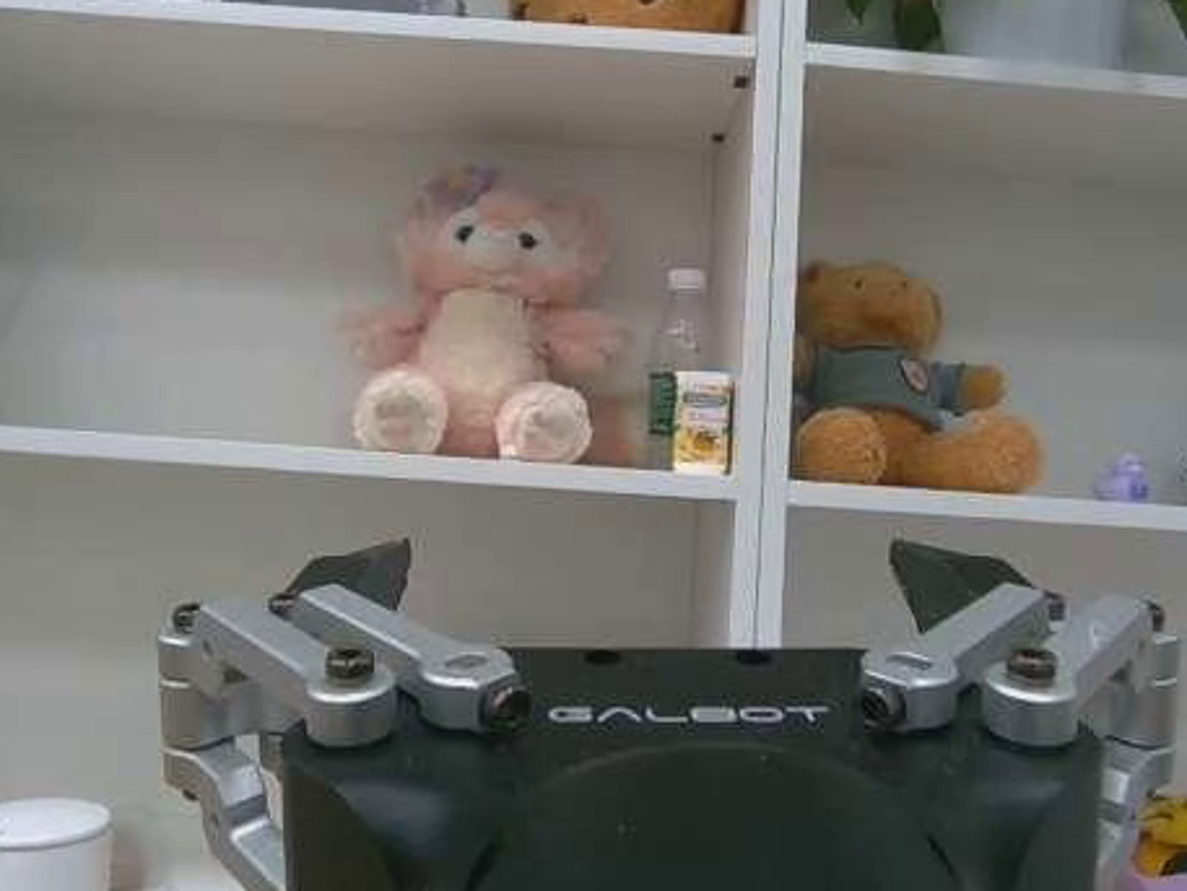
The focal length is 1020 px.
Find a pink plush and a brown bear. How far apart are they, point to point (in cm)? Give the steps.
Pink plush: at (487, 359), depth ≈ 85.3 cm
Brown bear: at (871, 385), depth ≈ 88.7 cm
Difference in the image plane ≈ 33.2 cm
Depth difference = 88.7 - 85.3 = 3.4 cm
Total distance = sqrt(difference in the image plane^2 + depth difference^2) = sqrt(33.2^2 + 3.4^2) = 33.4 cm
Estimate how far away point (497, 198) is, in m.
0.91
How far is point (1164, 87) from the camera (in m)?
0.82
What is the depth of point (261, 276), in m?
1.00
